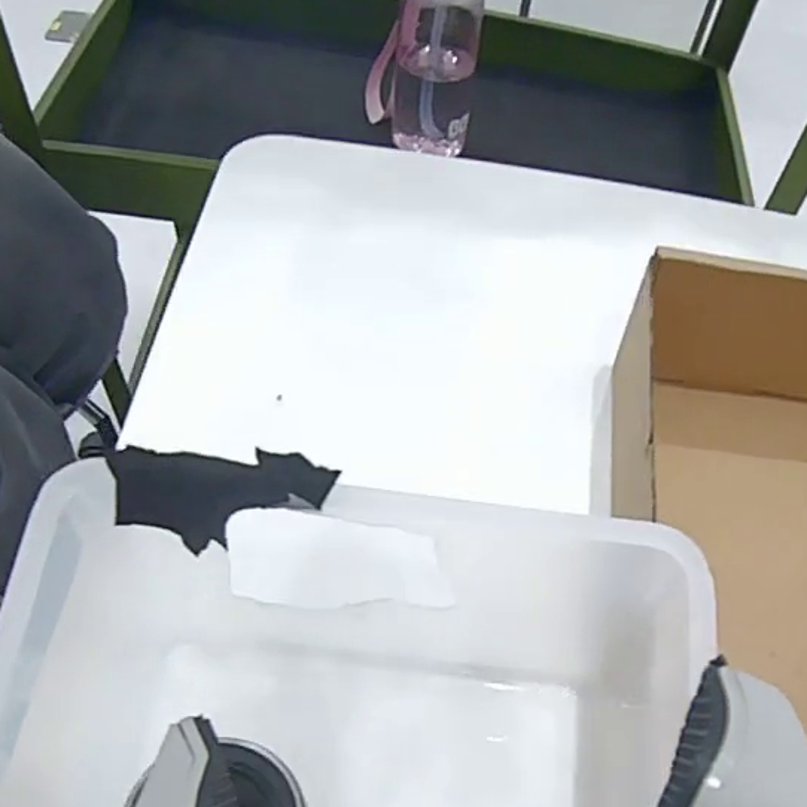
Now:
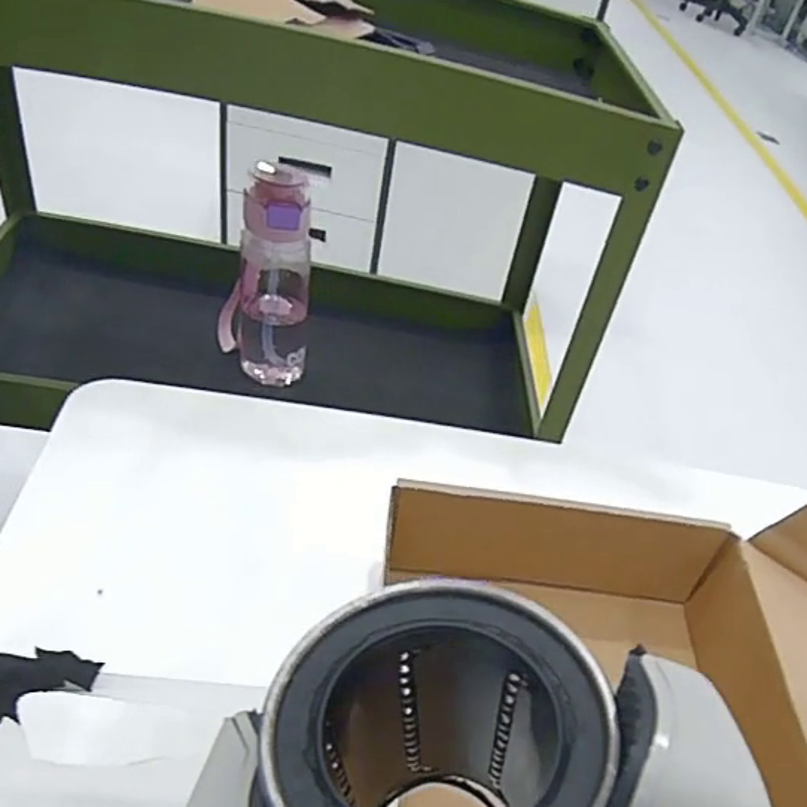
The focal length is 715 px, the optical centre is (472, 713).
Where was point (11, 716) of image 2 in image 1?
[218, 540]
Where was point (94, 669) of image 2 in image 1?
[329, 478]
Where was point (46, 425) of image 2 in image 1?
[190, 206]
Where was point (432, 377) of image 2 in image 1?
[613, 154]
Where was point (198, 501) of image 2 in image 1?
[383, 285]
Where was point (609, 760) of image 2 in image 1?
moved
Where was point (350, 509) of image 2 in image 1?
[564, 300]
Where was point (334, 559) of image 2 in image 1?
[549, 361]
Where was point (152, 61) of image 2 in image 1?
out of view
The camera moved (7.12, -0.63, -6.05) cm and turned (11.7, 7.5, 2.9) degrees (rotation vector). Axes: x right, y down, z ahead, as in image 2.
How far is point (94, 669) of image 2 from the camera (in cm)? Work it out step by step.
Same point in image 1: (329, 478)
Lens distortion: small
Corrected for the turn = (329, 478) rotated by (-11.7, -7.5, -2.9) degrees = (229, 636)
Parallax in x = 229 − 94 = 135 px
Pixels from centre = 229 − 472 = -243 px
Depth = (focal length × move right − pixels from centre × move ahead) ÷ parallax = (715 × 7.12 − (-243) × (-6.05)) ÷ 135 = (5090.8 − 1470.15) ÷ 135 = 3620.65 ÷ 135 = 26.8 cm
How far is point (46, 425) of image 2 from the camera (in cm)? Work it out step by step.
Same point in image 1: (190, 206)
Lens distortion: too large to triangulate
Depth ≈ 70.8 cm
